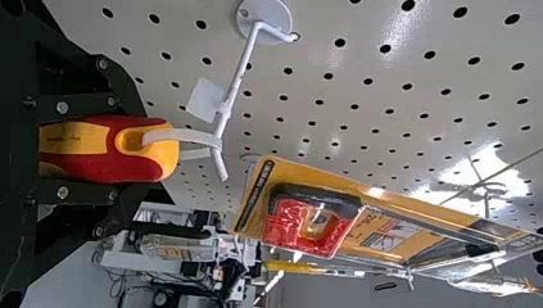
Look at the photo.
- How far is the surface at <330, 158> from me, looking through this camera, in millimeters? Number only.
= 313
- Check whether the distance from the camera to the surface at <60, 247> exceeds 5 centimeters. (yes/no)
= yes
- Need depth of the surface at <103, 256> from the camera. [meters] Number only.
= 2.141
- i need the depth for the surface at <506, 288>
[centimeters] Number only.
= 48.8
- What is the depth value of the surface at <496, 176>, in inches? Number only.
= 12.4
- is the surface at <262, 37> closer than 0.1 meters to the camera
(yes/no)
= no
